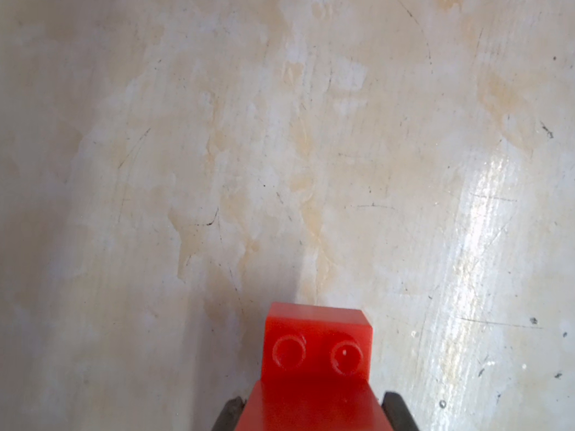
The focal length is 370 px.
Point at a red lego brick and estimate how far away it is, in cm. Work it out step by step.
Location: (318, 339)
Edge pixels: (264, 340), (370, 348)
Apparent span = √((370 - 264)² + (348 - 340)²) = 106 px
Real span ≈ 3.1 cm
Distance = focal length × real span / apparent span = 370 × 3.1 / 106 = 10.8 cm
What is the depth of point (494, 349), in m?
0.167
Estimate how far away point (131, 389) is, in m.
0.161
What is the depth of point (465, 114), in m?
0.167
